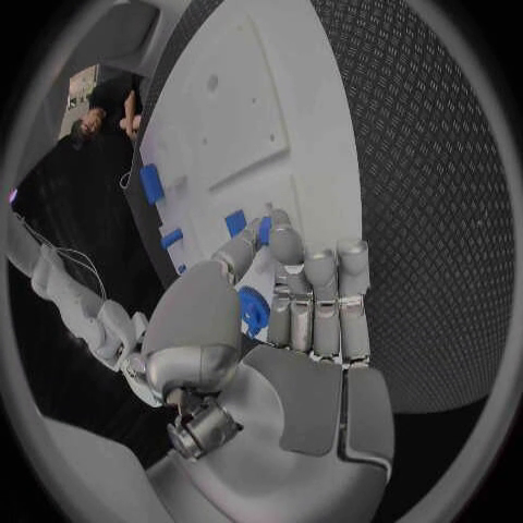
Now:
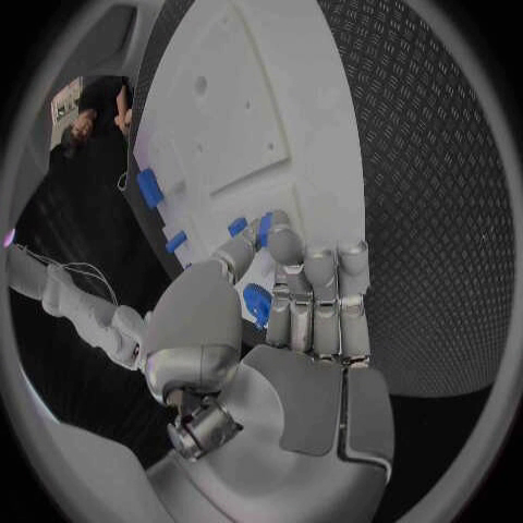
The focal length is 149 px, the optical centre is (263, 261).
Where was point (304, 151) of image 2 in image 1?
[303, 144]
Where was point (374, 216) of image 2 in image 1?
[370, 207]
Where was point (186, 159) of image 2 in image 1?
[190, 154]
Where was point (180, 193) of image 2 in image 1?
[180, 188]
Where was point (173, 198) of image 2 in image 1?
[173, 194]
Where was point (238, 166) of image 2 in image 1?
[239, 157]
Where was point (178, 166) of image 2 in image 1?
[181, 160]
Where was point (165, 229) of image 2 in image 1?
[161, 228]
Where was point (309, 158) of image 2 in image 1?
[308, 150]
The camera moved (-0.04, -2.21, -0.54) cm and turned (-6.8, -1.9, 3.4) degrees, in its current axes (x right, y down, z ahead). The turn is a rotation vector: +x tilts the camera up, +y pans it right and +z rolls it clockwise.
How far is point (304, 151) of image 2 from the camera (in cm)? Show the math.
In image 1: (303, 144)
Lens distortion: too large to triangulate
Depth by eye ~ 9.4 cm
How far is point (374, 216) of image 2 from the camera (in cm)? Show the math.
In image 1: (370, 207)
Lens distortion: too large to triangulate
Depth by eye ~ 9.4 cm
